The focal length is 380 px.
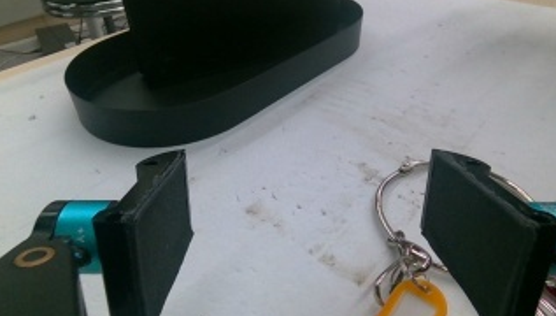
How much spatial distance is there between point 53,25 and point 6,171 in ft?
7.466

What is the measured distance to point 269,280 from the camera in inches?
6.98

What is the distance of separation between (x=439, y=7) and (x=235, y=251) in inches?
16.78

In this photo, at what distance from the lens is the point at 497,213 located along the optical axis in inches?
3.08

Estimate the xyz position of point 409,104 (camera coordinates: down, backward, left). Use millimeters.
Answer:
(-41, -297, -102)

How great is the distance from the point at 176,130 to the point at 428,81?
213 millimetres

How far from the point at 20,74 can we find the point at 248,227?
0.982ft

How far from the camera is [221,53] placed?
33.5 cm

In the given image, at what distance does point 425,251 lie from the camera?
0.175m

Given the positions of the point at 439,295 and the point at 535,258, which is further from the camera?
the point at 439,295

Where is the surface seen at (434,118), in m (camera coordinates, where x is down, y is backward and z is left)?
(-0.029, -0.282, -0.115)

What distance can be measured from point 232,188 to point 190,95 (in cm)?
12.2

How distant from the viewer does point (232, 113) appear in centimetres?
27.1

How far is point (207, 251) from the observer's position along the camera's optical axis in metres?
0.191

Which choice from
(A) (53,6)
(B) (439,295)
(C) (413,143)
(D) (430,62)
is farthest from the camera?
(A) (53,6)

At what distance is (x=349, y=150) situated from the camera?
0.254 meters

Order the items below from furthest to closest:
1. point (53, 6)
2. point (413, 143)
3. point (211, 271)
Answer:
point (53, 6)
point (413, 143)
point (211, 271)

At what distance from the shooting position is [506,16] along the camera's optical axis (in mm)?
445

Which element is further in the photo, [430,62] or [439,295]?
[430,62]

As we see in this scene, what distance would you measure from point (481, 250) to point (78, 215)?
3.44 inches

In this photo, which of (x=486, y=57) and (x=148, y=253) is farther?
(x=486, y=57)

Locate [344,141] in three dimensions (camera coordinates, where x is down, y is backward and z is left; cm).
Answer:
(-1.1, -26.2, -4.6)

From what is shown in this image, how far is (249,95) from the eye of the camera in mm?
277
